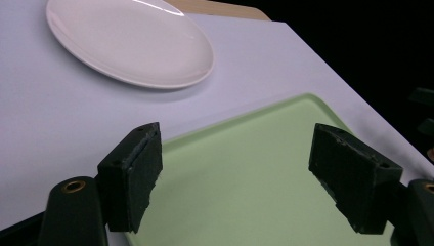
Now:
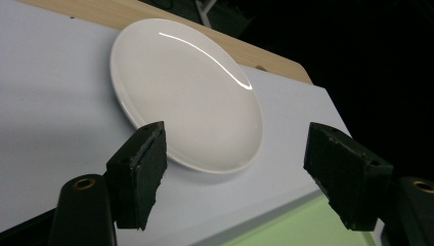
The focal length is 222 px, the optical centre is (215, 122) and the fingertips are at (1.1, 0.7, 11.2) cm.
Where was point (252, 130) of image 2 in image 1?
[201, 53]
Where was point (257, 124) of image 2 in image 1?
[205, 48]
